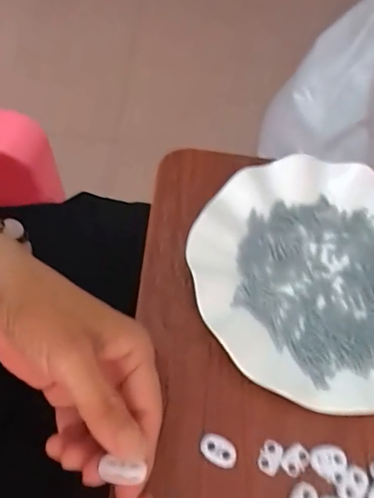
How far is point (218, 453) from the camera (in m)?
0.288
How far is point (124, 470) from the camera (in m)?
0.209
